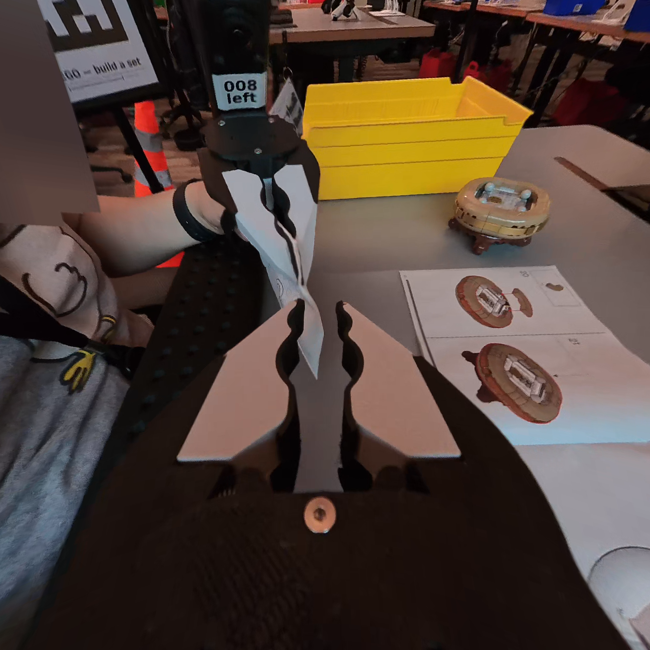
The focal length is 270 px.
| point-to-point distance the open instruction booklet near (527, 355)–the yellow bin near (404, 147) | 300 mm |
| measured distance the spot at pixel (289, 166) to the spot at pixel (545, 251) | 319 mm |
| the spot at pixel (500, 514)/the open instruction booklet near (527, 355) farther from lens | the open instruction booklet near (527, 355) |
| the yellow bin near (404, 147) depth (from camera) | 364 mm |
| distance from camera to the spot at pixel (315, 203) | 201 mm |
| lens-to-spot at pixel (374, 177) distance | 396 mm |
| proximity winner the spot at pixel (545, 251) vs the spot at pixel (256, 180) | the spot at pixel (256, 180) |
